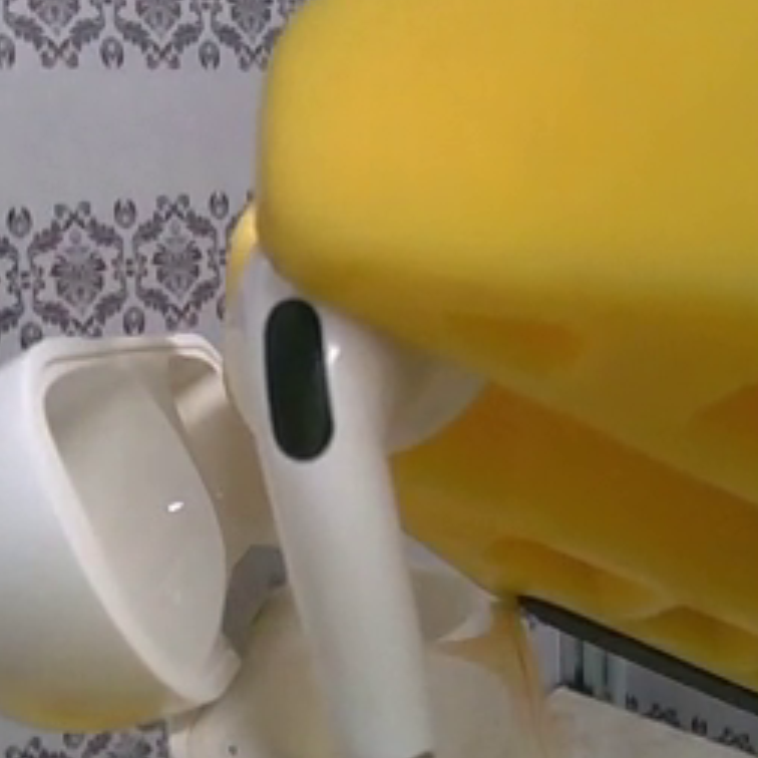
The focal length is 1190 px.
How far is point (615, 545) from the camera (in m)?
0.078
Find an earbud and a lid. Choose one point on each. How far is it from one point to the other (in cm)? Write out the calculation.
Earbud: at (326, 395), depth ≈ 5.7 cm
Lid: at (46, 615), depth ≈ 5.9 cm
Gap across the image ≈ 1.8 cm
Depth gap = 5.9 − 5.7 = 0.2 cm
Straight-line distance = √(gap across the image² + depth gap²) = √(1.8² + 0.2²) = 1.8 cm
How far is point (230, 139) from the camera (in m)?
0.645
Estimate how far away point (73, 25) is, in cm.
57.2
